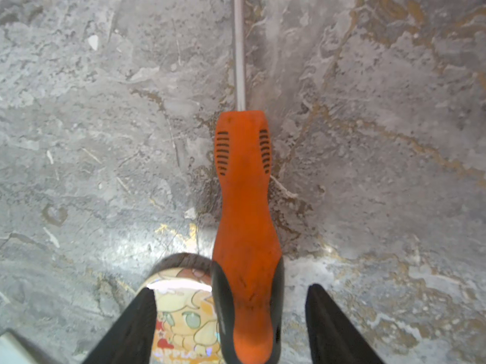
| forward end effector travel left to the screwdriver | 0.8 cm. |
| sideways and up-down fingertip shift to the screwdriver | Right 0.8 cm and up 1.5 cm. |
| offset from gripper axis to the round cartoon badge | Left 2.0 cm and down 5.4 cm. |
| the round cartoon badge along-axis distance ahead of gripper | 1.4 cm. |
